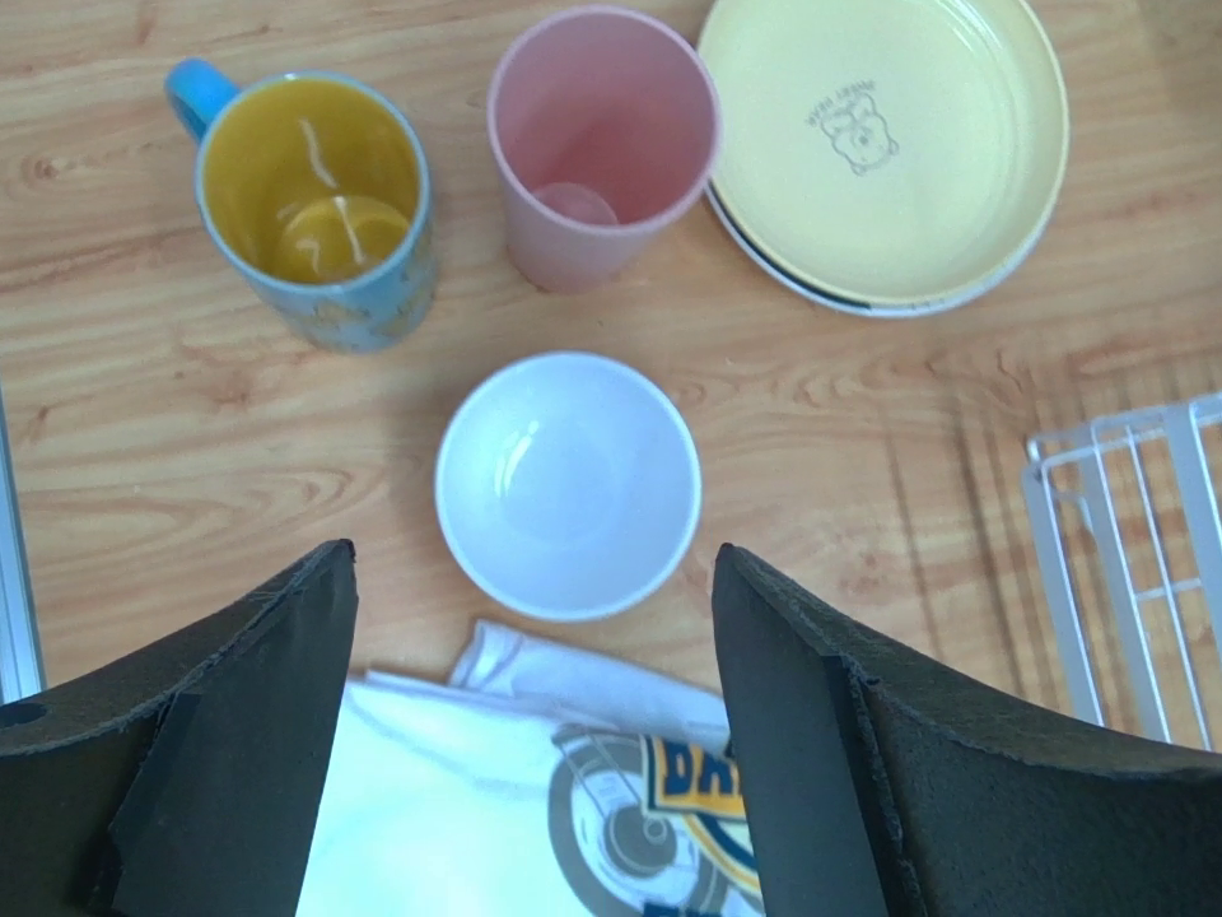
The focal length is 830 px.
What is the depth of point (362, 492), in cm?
41.2
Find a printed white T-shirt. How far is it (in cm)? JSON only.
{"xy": [516, 805], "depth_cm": 37.6}
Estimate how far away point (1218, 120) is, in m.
0.47
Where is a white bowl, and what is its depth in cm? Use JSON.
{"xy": [569, 482], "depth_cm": 40.5}
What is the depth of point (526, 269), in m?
0.40
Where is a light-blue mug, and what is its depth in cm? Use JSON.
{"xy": [313, 200], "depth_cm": 39.9}
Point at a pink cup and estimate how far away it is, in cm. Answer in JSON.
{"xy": [597, 144], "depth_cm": 38.6}
